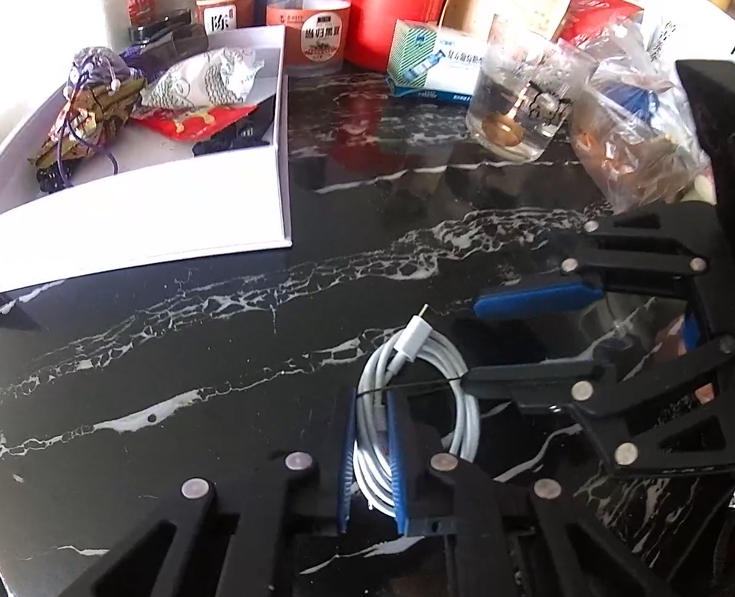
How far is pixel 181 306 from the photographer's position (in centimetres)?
14.7

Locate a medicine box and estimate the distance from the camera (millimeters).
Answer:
[432, 65], 252 millimeters

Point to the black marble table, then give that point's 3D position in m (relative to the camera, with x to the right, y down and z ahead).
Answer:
[183, 345], at (-0.084, 0.021, 0.138)

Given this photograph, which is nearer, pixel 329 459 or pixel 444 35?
pixel 329 459

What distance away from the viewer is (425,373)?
14.3 cm

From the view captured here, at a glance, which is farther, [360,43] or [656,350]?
[360,43]

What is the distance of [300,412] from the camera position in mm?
131

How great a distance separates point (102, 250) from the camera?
5.45 inches

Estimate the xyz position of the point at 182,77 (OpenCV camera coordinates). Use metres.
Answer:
(-0.137, -0.164, 0.184)

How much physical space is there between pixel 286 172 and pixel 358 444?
162mm

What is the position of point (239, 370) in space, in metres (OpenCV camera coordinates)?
(-0.056, 0.031, 0.137)

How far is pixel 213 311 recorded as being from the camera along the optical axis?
0.487ft

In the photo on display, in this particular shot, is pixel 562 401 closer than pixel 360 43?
Yes

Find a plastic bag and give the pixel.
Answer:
(644, 130)

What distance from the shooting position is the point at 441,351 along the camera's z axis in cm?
14.2

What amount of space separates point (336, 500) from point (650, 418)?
0.331 ft

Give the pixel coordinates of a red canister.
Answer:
(398,5)

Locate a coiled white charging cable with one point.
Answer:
[432,348]

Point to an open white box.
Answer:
[282, 130]

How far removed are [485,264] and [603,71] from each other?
25.1 centimetres

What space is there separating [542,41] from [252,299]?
238 millimetres

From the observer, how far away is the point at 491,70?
0.198 metres

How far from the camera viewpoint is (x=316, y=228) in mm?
181
